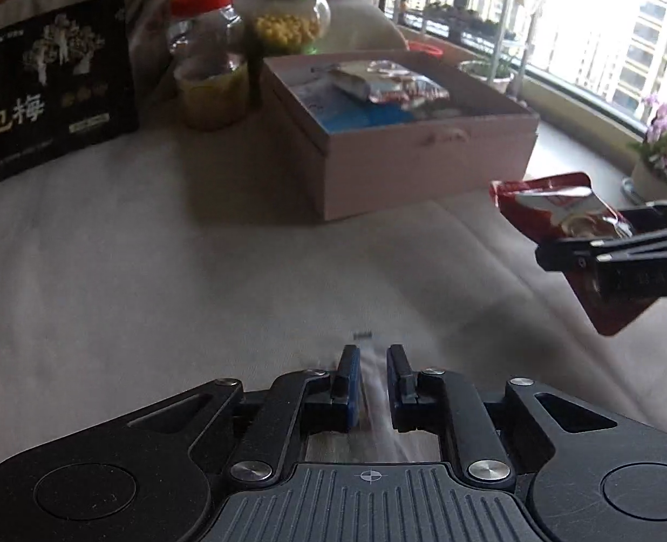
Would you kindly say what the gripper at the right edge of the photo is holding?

A red packet

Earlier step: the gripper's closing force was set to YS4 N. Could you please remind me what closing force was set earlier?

YS4 N

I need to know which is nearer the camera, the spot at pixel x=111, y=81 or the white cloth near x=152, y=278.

The white cloth near x=152, y=278 is in front.

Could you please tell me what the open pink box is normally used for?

Storing things

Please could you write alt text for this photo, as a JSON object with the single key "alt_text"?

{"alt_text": "A black two-jawed gripper over a cloth-covered surface, with a second gripper holding a red packet, an open pink box, jars and potted plants near a window."}

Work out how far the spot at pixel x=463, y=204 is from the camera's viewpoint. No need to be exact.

Somewhere near 31 cm.

